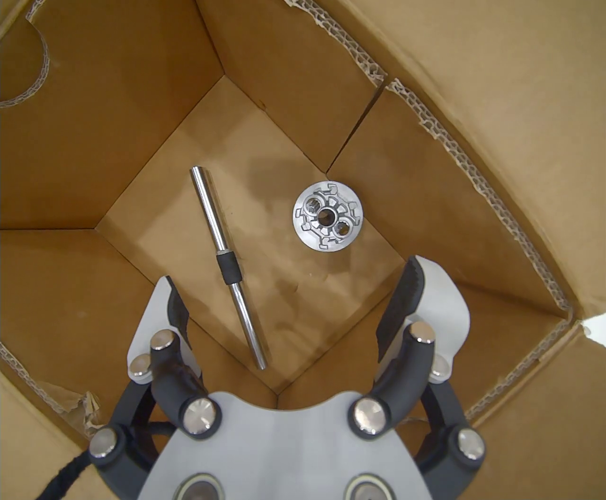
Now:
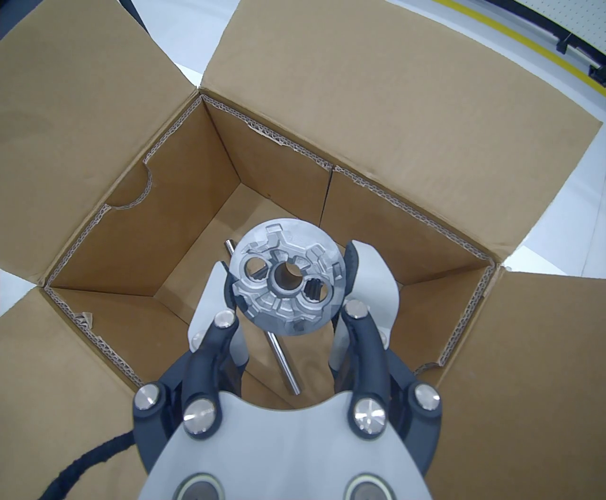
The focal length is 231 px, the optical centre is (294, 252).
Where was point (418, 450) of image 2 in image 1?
on the gripper
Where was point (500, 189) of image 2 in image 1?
out of view
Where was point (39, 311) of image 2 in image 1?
out of view
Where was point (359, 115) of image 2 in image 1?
out of view
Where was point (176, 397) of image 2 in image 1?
on the gripper
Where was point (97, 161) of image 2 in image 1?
out of view
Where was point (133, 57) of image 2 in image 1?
out of view
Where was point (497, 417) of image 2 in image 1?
out of view
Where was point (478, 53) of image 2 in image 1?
out of view
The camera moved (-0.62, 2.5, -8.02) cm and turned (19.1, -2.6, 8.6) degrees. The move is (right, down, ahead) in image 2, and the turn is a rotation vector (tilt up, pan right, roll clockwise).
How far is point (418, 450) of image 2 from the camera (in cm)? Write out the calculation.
In image 1: it moves with the camera, so can't triangulate
Depth by eye ≈ 6.3 cm
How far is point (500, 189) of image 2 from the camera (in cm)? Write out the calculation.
In image 1: out of view, so can't triangulate
Depth by eye ≈ 15.5 cm
